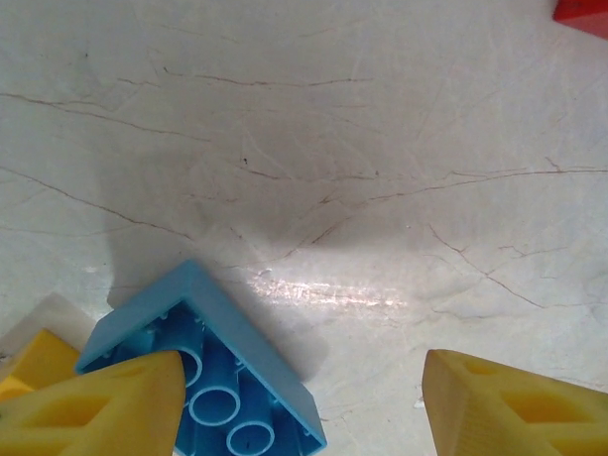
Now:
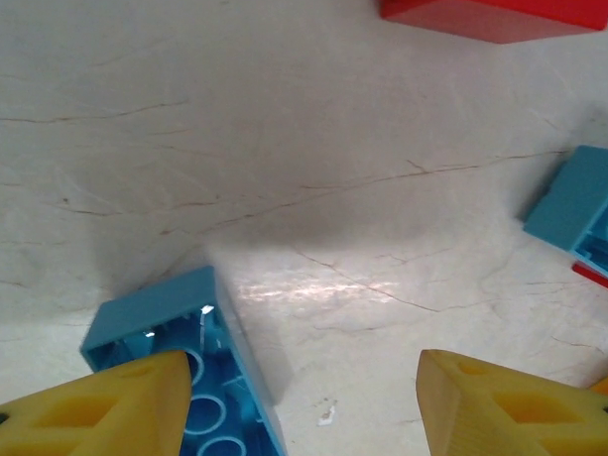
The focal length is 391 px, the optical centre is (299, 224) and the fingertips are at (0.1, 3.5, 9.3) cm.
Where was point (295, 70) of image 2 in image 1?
[468, 61]
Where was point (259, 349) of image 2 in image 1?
[379, 325]
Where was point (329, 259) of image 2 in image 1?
[460, 244]
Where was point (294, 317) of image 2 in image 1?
[417, 297]
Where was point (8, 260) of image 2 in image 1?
[182, 211]
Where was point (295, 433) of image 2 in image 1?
[392, 413]
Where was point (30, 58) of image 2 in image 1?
[247, 24]
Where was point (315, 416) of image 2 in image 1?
[413, 398]
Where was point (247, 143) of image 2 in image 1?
[413, 125]
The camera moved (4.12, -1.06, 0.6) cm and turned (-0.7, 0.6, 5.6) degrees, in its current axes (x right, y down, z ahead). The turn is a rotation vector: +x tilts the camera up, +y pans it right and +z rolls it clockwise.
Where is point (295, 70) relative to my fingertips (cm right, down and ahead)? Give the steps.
Same point in image 1: (468, 61)
Lens distortion: small
Without the rotation = (468, 61) rotated by (0.7, -0.6, -5.6) degrees = (447, 41)
Shift in x = 447 - 295 = 152 px
Pixels from centre = 447 - 299 = 148 px
Depth = (focal length * move right - pixels from centre * move ahead) / shift = (391 * 4.12 - 148 * 0.6) / 152 = (1610.92 - 88.8) / 152 = 1522.12 / 152 = 10.0 cm
Right of the camera = (x - centre x) * depth / focal length = (295 - 299) * 10.0 / 391 = -0.1 cm
Down from the camera = (y - centre y) * depth / focal length = (70 - 224) * 10.0 / 391 = -3.9 cm
Offset = (right, down, depth) - fingertips = (-0.1, -3.9, 10.0) - (0.1, 3.5, 9.3) = (-0.2, -7.4, 0.7) cm
Would the fingertips close on that exact spot? no
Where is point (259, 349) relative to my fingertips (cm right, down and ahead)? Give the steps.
Same point in image 1: (379, 325)
Lens distortion: small
Without the rotation = (379, 325) rotated by (0.7, -0.6, -5.6) degrees = (384, 312)
Shift in x = 384 - 259 = 125 px
Pixels from centre = 384 - 299 = 85 px
Depth = (focal length * move right - pixels from centre * move ahead) / shift = (391 * 4.12 - 85 * 0.6) / 125 = (1610.92 - 51) / 125 = 1559.92 / 125 = 12.5 cm
Right of the camera = (x - centre x) * depth / focal length = (259 - 299) * 12.5 / 391 = -1.3 cm
Down from the camera = (y - centre y) * depth / focal length = (349 - 224) * 12.5 / 391 = 4.0 cm
Offset = (right, down, depth) - fingertips = (-1.3, 4.0, 12.5) - (0.1, 3.5, 9.3) = (-1.4, 0.5, 3.2) cm
Would the fingertips close on that exact spot? no
